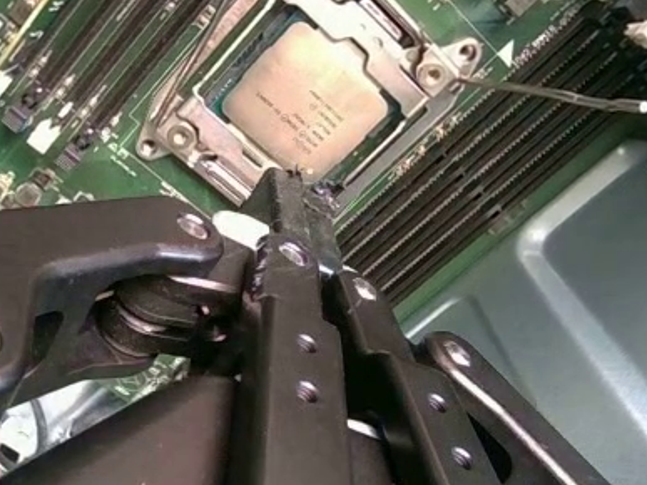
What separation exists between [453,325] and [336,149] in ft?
0.256

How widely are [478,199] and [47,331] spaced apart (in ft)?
0.588

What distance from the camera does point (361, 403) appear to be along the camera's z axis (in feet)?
0.338

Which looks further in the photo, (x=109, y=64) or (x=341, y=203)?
(x=341, y=203)

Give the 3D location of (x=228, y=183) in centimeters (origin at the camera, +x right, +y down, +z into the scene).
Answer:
(-3.3, -2.0, 22.6)

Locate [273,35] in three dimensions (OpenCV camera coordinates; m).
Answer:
(-0.016, -0.064, 0.207)

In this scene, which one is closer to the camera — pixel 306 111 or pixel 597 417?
pixel 597 417

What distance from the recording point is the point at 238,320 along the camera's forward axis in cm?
10.9

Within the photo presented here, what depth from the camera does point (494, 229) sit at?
0.823ft

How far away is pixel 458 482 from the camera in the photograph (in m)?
0.081

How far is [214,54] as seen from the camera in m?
0.210

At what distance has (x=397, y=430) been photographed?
0.091 m

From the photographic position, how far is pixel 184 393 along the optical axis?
8.3cm

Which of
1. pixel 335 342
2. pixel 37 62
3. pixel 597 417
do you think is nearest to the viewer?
pixel 335 342

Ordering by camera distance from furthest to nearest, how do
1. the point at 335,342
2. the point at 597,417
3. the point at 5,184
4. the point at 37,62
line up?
the point at 5,184 → the point at 37,62 → the point at 597,417 → the point at 335,342

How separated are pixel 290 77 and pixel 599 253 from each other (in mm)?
114

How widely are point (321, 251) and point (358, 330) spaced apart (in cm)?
2.8

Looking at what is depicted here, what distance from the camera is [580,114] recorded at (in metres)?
0.234

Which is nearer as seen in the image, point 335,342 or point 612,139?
point 335,342

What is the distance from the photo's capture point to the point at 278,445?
0.073 meters

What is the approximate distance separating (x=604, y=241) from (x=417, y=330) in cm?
7.3

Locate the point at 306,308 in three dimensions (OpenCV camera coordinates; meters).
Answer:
(-0.003, 0.010, 0.104)

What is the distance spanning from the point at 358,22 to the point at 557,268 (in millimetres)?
106
